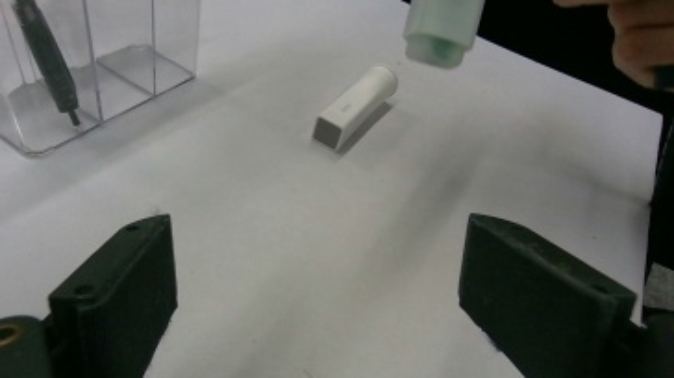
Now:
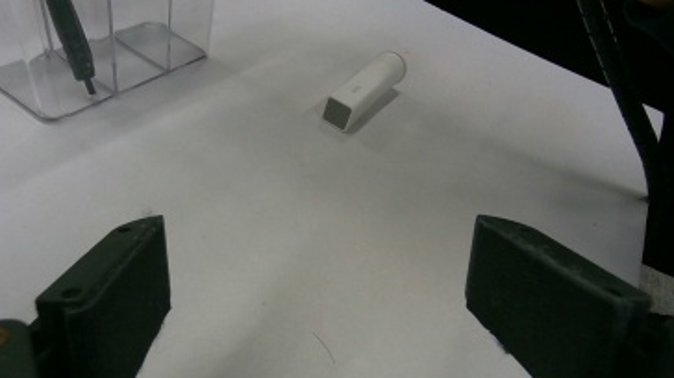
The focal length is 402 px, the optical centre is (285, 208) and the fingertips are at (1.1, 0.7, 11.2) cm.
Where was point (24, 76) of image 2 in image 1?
[6, 110]
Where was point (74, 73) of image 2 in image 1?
[57, 104]
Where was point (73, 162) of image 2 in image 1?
[57, 197]
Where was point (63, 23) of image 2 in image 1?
[42, 52]
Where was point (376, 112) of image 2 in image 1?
[368, 128]
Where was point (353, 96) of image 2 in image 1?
[343, 115]
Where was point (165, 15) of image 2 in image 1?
[150, 37]
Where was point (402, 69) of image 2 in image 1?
[393, 83]
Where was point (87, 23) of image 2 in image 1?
[68, 51]
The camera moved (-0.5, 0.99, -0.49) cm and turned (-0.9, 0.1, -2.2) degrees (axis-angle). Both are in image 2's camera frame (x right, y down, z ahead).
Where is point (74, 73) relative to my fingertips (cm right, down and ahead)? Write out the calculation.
Same point in image 1: (57, 104)
Lens distortion: small
Corrected for the turn = (57, 104) rotated by (0.9, -0.1, 2.2) degrees = (59, 88)
Parallax in x = 59 − 74 = -15 px
Pixels from centre = 59 − 285 = -226 px
Depth = (focal length × move right − pixels from centre × move ahead) / parallax = (402 × (-0.5) − (-226) × (-0.49)) / (-15) = (-201 − 110.74) / (-15) = -311.74 / (-15) = 20.8 cm
Right of the camera = (x − centre x) × depth / focal length = (74 − 285) × 20.8 / 402 = -10.9 cm
Down from the camera = (y − centre y) × depth / focal length = (73 − 208) × 20.8 / 402 = -7.0 cm
Offset = (right, down, depth) − fingertips = (-10.9, -7.0, 20.8) − (1.1, 0.7, 11.2) = (-12.0, -7.7, 9.6) cm
If I closed now, would that point be between the fingertips? no
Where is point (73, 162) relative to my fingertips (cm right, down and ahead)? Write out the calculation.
Same point in image 1: (57, 197)
Lens distortion: small
Corrected for the turn = (57, 197) rotated by (0.9, -0.1, 2.2) degrees = (57, 182)
Parallax in y = 182 − 162 = 20 px
Pixels from centre = 182 − 208 = -26 px
Depth = (focal length × move down − pixels from centre × move ahead) / parallax = (402 × 0.99 − (-26) × (-0.49)) / 20 = (397.98 − 12.74) / 20 = 385.24 / 20 = 19.3 cm
Right of the camera = (x − centre x) × depth / focal length = (73 − 285) × 19.3 / 402 = -10.2 cm
Down from the camera = (y − centre y) × depth / focal length = (162 − 208) × 19.3 / 402 = -2.2 cm
Offset = (right, down, depth) − fingertips = (-10.2, -2.2, 19.3) − (1.1, 0.7, 11.2) = (-11.3, -2.9, 8.1) cm
If I closed now, would that point be between the fingertips? no
